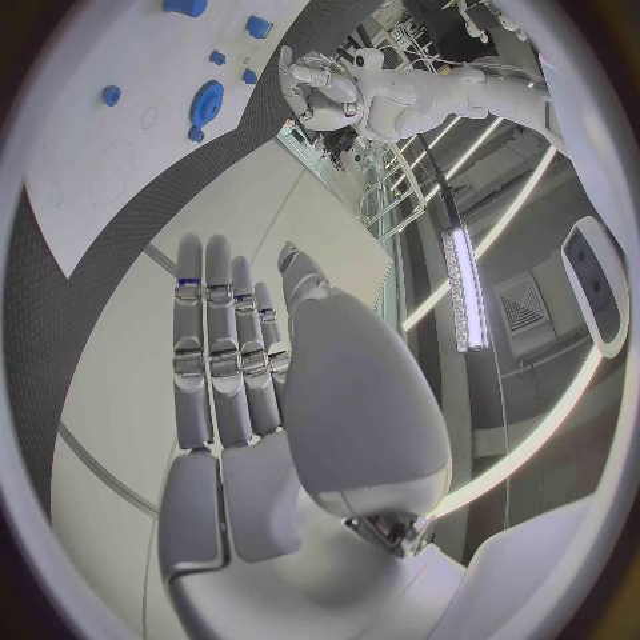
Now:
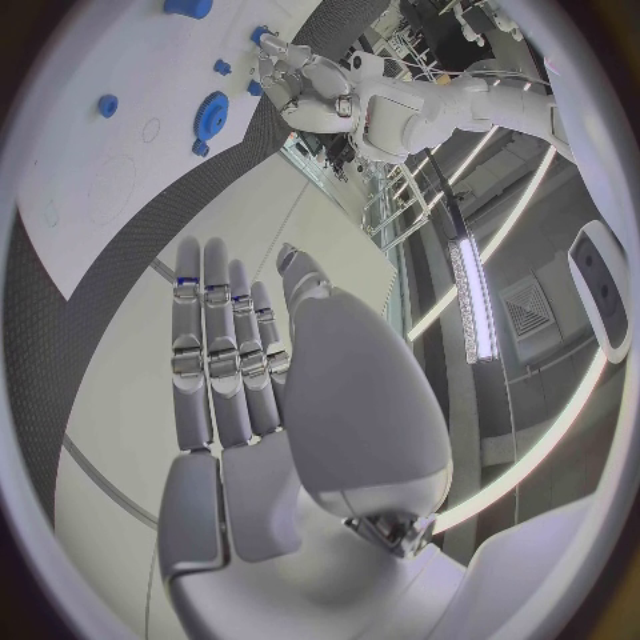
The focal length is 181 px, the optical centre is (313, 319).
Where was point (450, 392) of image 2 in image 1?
[442, 384]
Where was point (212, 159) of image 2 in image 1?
[207, 145]
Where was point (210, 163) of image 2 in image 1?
[204, 148]
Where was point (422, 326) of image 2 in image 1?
[416, 316]
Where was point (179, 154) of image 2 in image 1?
[175, 139]
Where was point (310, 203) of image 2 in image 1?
[305, 191]
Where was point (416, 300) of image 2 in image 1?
[411, 291]
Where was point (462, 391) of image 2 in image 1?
[454, 382]
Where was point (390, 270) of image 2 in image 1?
[385, 260]
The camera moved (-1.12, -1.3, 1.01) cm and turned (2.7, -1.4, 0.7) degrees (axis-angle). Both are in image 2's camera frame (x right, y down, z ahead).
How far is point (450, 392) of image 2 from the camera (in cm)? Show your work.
In image 1: (442, 384)
Lens distortion: too large to triangulate
Depth ≈ 176.2 cm
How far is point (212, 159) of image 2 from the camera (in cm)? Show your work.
In image 1: (207, 145)
Lens distortion: too large to triangulate
Depth ≈ 26.0 cm
